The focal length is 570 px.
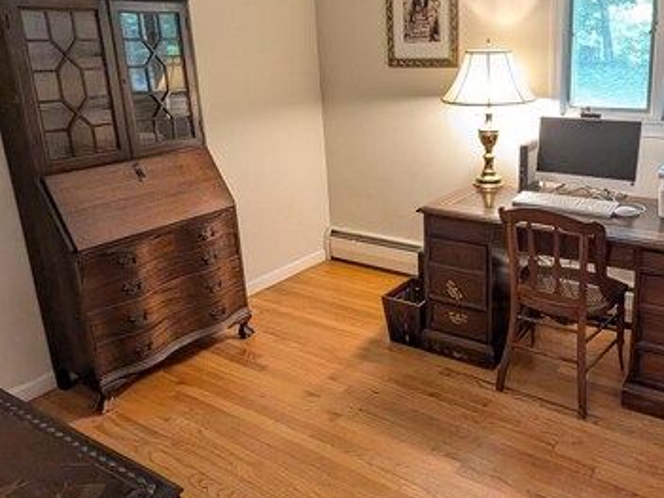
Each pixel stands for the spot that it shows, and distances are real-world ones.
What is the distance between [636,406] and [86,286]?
2208mm

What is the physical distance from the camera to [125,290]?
2577mm

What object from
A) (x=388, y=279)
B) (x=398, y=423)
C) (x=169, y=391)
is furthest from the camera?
(x=388, y=279)

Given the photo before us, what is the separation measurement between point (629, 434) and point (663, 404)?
19cm

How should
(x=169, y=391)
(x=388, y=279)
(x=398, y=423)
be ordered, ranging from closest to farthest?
(x=398, y=423)
(x=169, y=391)
(x=388, y=279)

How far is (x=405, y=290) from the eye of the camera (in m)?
2.95

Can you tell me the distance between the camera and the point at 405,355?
2.80 m

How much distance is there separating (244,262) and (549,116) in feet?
6.43

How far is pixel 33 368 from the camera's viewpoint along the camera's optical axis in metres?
2.82

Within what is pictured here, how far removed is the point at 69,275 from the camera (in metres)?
2.46

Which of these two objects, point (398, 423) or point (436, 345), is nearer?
point (398, 423)

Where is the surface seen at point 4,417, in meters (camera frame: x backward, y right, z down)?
(-1.60, -0.76, 0.39)

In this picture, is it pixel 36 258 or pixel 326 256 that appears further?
pixel 326 256

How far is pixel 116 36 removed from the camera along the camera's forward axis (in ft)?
8.12

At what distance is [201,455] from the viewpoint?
2.32 m

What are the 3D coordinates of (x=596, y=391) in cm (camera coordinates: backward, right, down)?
(-233, 112, 60)

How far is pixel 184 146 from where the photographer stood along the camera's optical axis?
2834 mm

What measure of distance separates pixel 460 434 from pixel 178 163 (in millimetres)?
1727

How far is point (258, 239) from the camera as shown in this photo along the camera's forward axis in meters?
3.60

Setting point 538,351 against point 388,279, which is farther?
point 388,279

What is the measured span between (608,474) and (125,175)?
2222 mm

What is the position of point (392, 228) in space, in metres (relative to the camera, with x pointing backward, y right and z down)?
(-3.69, 0.41, -0.14)

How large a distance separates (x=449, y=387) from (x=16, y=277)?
73.8 inches
